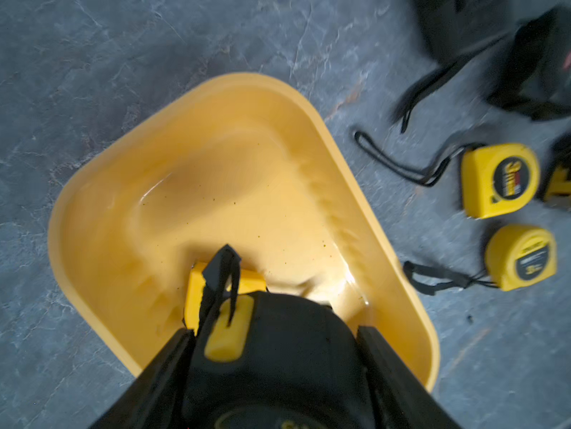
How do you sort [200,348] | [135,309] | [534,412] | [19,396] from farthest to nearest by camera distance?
1. [534,412]
2. [19,396]
3. [135,309]
4. [200,348]

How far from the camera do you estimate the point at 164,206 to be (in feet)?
0.599

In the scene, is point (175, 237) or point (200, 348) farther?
point (175, 237)

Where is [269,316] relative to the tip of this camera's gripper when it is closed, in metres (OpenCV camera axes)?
(0.001, -0.018, -0.019)

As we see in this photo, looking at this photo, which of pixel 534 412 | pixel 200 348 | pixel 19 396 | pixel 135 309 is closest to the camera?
pixel 200 348

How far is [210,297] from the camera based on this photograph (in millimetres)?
85

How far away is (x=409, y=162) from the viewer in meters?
0.225

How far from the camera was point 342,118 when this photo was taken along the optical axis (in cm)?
20.5

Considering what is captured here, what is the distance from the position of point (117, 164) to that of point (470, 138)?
0.289 meters

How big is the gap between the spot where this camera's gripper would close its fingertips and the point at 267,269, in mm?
112

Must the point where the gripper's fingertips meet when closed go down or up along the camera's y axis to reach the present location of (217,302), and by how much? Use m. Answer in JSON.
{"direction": "up", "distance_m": 0.021}

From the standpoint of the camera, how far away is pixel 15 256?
16.5 cm

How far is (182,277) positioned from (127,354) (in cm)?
6.5

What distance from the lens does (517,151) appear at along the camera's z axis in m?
0.223

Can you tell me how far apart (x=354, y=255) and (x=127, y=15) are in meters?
0.245

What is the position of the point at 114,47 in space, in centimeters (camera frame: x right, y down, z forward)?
(-12.3, -11.1, 16.1)

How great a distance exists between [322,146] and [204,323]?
112 millimetres

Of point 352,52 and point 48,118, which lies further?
point 352,52

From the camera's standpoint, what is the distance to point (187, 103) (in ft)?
0.385

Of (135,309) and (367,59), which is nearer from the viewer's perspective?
(135,309)

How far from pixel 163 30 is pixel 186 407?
0.693 ft

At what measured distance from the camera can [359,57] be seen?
0.658 feet

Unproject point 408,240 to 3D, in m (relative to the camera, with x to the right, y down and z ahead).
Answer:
(0.116, 0.023, 0.236)

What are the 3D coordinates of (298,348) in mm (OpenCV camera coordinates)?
(4, 36, 71)

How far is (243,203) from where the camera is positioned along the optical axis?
195mm

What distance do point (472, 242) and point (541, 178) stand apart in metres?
0.095

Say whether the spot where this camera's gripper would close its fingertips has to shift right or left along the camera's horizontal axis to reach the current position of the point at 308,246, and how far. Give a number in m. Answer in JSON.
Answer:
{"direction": "right", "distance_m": 0.026}
